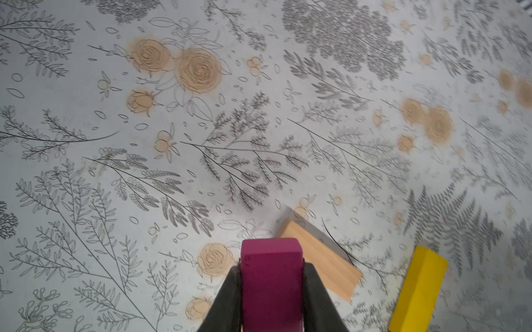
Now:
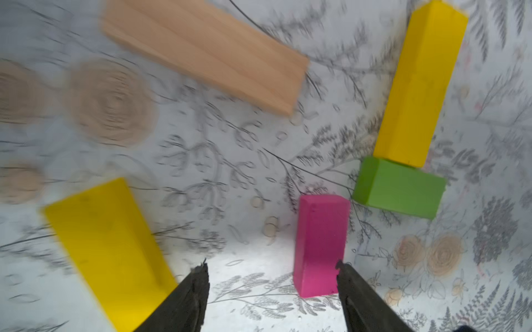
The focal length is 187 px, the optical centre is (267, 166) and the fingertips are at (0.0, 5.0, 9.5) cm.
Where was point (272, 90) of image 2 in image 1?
[341, 287]
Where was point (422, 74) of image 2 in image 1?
[421, 288]
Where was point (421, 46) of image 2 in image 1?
[421, 273]
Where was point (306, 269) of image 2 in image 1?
out of view
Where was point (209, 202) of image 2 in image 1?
out of view
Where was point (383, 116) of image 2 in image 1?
[396, 302]
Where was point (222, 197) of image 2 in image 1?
out of view
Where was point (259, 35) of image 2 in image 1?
[341, 259]
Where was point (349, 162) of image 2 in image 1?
[373, 329]
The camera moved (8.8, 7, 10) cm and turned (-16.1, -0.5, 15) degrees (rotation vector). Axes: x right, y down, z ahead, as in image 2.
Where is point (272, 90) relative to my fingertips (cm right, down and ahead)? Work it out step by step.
Same point in image 1: (341, 287)
Lens distortion: small, but non-square pixels can throw off triangulation
Depth ≈ 9.6 cm
Right of the camera ≈ 0.3 cm
Down from the camera ≈ -3.7 cm
From the fingertips = (right, down, depth) − fingertips = (0.3, -3.7, 9.6) − (0.0, 5.0, 9.5) = (0.3, -8.7, 0.1) cm
Between the fingers? no
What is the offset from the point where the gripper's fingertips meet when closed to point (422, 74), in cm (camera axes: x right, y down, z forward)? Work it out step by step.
Same point in image 1: (421, 288)
Lens distortion: small, but non-square pixels can throw off triangulation
Depth ≈ 11.4 cm
Right of the camera ≈ 9.5 cm
Down from the camera ≈ -5.3 cm
From the fingertips = (right, down, depth) − fingertips = (9.5, -5.3, 11.4) − (0.0, 5.0, 9.5) = (9.5, -10.3, 1.9) cm
Between the fingers? no
